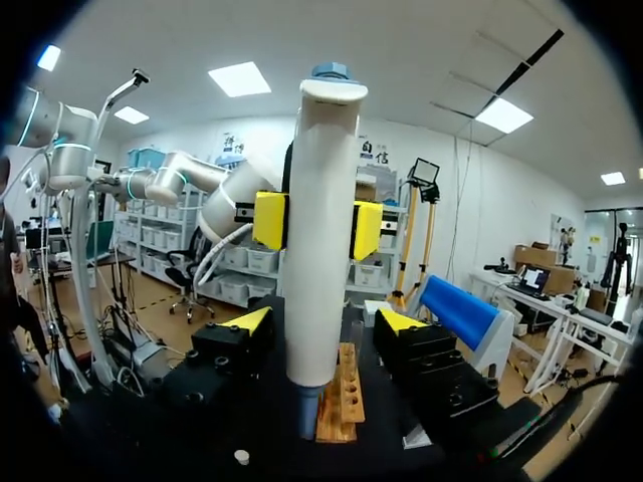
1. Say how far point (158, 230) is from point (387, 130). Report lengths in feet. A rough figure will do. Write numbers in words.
eleven feet
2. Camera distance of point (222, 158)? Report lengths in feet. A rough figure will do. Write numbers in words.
nine feet
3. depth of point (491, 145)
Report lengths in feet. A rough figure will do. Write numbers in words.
seven feet
